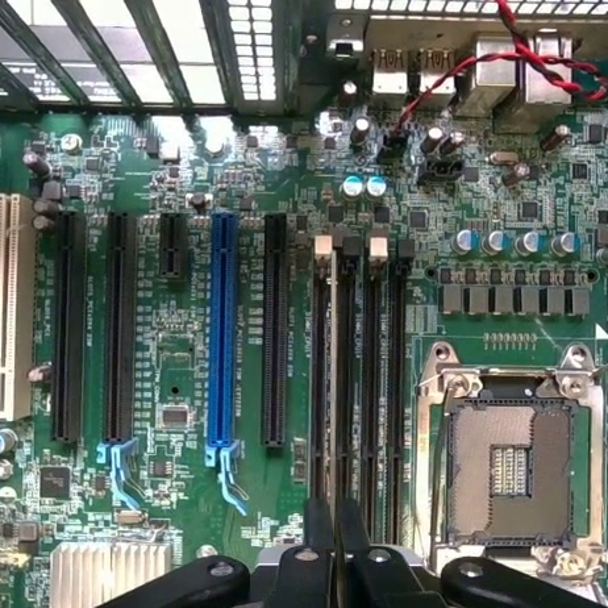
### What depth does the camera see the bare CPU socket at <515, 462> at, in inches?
~8.2 inches.

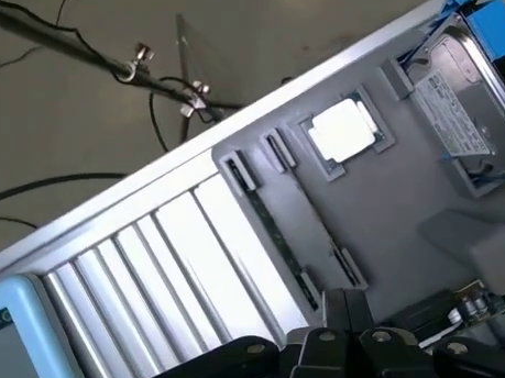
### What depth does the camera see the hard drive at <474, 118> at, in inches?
~10.0 inches.

